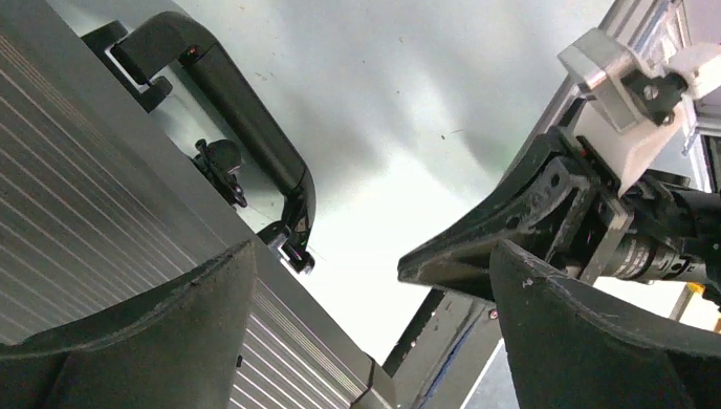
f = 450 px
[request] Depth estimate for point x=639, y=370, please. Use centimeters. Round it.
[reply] Around 6 centimeters
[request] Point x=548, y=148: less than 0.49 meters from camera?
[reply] Yes
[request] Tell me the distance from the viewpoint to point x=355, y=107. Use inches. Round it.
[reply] Around 12 inches
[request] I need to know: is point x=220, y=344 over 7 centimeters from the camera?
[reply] Yes
